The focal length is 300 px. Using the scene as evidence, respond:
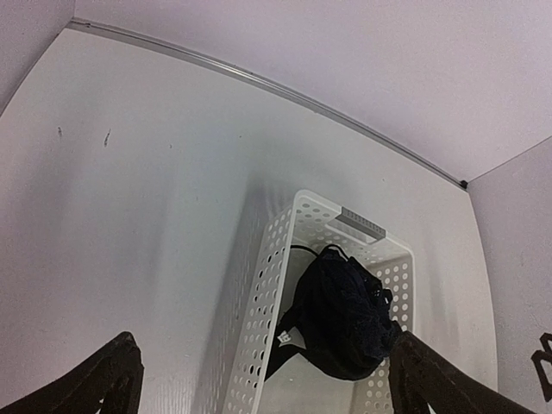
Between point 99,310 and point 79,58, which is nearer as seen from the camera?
point 99,310

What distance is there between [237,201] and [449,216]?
572mm

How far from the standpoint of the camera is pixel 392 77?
510mm

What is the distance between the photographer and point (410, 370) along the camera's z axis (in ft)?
0.253

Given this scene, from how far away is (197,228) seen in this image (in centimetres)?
32.9

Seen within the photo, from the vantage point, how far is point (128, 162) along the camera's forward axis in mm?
318

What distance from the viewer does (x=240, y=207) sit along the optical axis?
36.9 cm

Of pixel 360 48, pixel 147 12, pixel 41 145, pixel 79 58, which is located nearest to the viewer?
pixel 41 145

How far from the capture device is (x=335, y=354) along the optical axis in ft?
0.832

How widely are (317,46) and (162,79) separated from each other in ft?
0.883

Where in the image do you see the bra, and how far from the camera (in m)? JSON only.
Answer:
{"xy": [344, 310], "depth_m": 0.259}

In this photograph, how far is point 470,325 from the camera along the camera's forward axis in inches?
21.02

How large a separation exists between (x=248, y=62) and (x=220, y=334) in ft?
1.461

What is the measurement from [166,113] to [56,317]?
285mm

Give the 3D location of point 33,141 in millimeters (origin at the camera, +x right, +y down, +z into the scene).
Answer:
(-276, -72, 263)

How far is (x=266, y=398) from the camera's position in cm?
28.0

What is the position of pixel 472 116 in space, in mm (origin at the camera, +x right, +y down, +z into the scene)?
(493, -210, 577)

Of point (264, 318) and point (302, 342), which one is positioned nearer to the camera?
point (264, 318)
